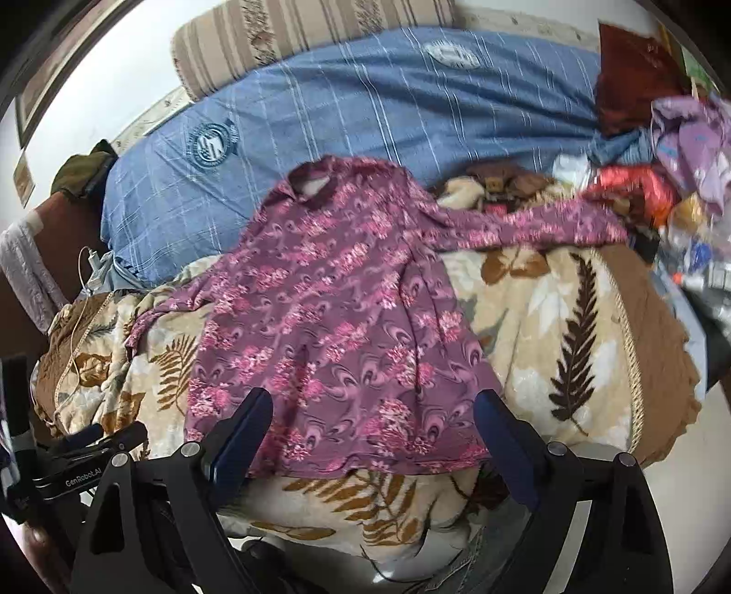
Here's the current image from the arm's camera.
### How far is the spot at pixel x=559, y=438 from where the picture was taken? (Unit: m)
roughly 0.201 metres

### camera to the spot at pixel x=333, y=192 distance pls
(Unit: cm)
roughly 50.8 centimetres

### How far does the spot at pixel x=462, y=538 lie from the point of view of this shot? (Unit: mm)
roughly 212 millimetres

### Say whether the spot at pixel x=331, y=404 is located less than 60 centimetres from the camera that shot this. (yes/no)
yes

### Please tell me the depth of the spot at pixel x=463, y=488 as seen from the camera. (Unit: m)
roughly 0.198 metres

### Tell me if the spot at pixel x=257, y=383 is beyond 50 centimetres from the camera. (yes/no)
no

